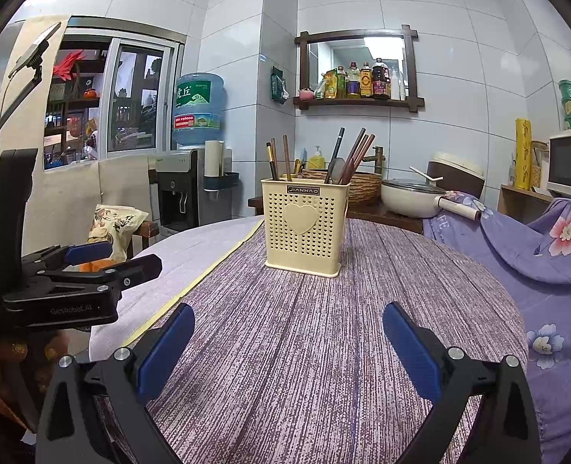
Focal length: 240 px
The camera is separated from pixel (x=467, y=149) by ninety-two centimetres.
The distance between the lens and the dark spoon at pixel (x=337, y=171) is thirty-nine centimetres.
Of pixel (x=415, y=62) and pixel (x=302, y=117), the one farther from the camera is pixel (x=302, y=117).
